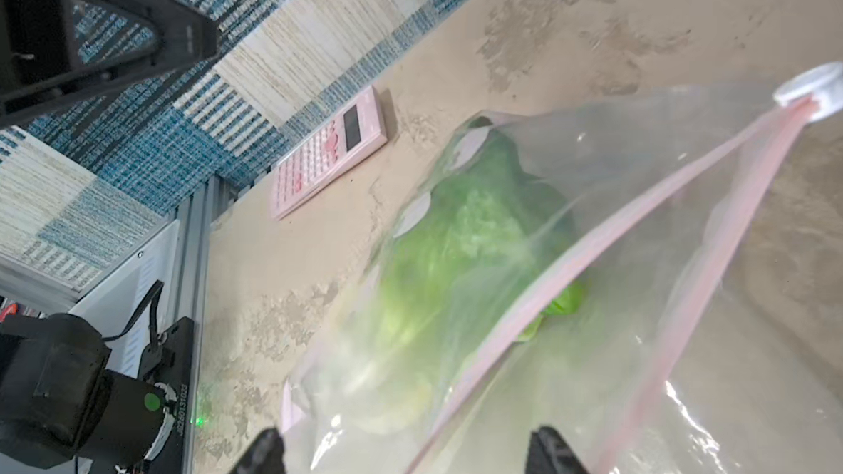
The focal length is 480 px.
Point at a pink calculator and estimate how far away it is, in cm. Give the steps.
Pixel: (351, 134)
Edges: (270, 204), (380, 111)
Size in pixels = sqrt((380 - 270)^2 + (204 - 111)^2) = 144 px
True size ≈ 15.6 cm
Depth = focal length * true size / size in pixels = 480 * 15.6 / 144 = 52.0 cm
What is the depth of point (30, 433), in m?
0.333
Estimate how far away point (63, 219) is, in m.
0.652
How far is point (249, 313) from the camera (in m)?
0.455
